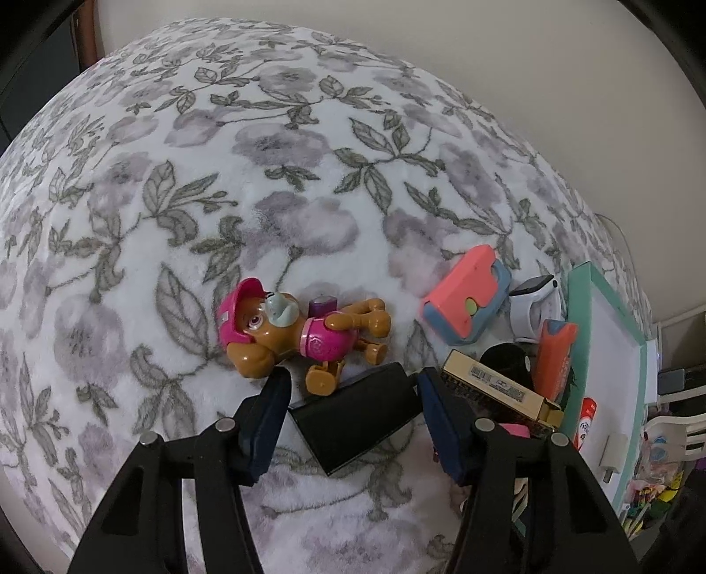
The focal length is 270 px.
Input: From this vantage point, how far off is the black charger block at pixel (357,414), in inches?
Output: The black charger block at pixel (357,414) sits about 4 in away.
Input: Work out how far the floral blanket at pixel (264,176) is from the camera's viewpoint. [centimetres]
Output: Maybe 16 cm.
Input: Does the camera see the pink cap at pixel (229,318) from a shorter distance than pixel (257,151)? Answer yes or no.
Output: yes
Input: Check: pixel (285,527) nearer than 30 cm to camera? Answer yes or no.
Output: yes
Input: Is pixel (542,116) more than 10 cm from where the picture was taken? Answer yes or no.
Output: yes
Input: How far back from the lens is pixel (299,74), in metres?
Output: Looks like 0.21 m.
